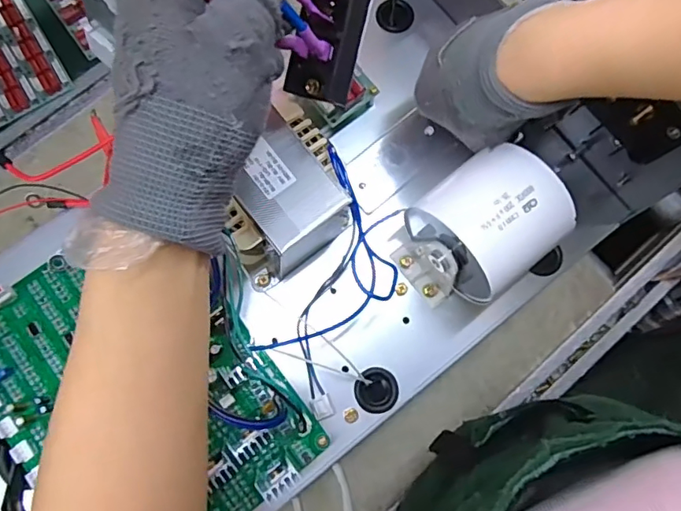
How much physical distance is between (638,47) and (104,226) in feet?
0.79

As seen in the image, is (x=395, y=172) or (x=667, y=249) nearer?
(x=395, y=172)

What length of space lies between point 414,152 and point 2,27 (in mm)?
611

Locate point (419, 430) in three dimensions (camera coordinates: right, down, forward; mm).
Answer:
(86, 196, 595)

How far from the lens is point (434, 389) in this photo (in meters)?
0.61

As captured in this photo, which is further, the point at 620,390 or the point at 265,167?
the point at 620,390

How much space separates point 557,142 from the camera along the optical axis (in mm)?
418

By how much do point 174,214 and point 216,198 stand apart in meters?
0.02

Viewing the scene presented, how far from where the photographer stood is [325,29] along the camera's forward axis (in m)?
0.25

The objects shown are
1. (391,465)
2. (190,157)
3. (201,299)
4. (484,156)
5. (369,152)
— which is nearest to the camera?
(190,157)

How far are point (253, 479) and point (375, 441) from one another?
0.28m

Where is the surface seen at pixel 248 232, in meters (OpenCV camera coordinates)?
(-0.056, -0.014, 0.306)

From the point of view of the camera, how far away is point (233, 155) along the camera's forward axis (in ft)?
0.62

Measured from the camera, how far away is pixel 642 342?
1412 mm

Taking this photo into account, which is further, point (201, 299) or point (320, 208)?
point (320, 208)

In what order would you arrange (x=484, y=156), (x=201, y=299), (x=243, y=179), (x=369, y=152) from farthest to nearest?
1. (x=369, y=152)
2. (x=484, y=156)
3. (x=243, y=179)
4. (x=201, y=299)

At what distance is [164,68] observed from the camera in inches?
6.74

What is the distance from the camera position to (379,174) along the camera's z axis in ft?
1.28

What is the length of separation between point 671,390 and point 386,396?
4.512ft

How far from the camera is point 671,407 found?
4.707 ft

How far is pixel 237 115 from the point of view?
0.18m

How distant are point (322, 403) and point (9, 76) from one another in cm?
60.1

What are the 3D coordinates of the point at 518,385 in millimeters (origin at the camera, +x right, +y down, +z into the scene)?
(205, 151, 628)
